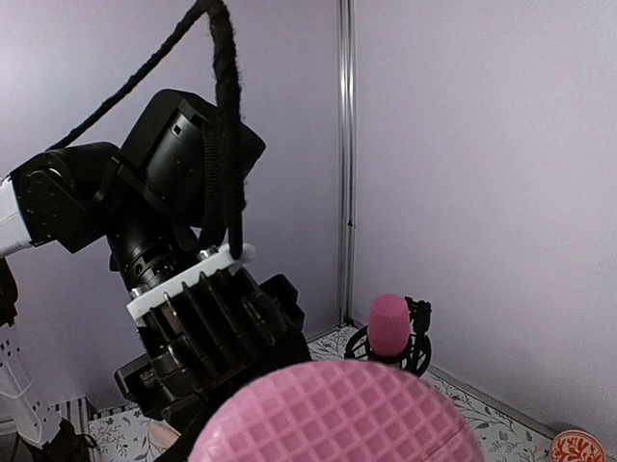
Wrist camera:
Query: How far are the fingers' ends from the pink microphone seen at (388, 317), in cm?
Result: Approx. 22.2 cm
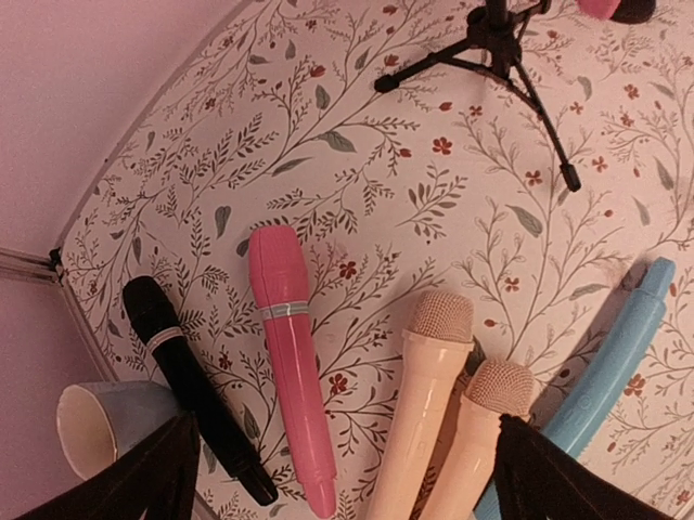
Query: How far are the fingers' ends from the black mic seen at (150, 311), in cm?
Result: Approx. 26.9 cm
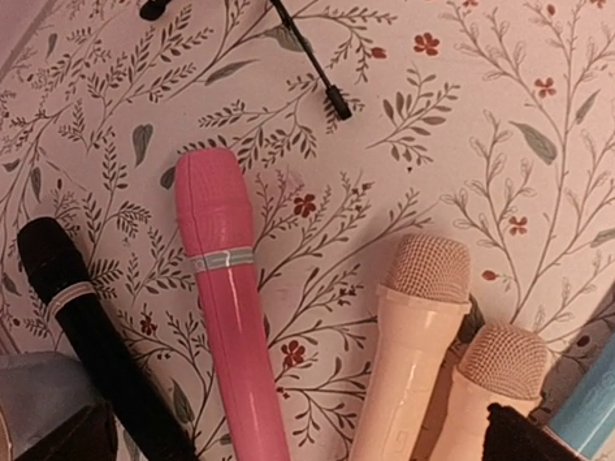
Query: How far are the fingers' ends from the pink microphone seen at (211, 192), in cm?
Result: Approx. 16.9 cm
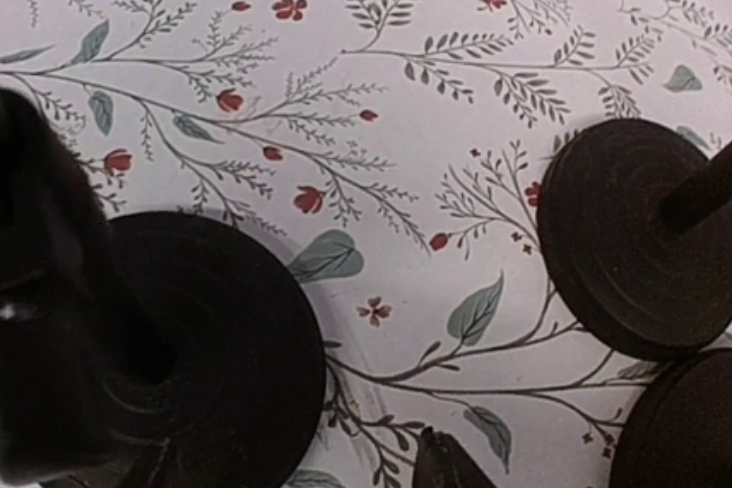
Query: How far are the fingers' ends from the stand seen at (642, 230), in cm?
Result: Approx. 18.0 cm
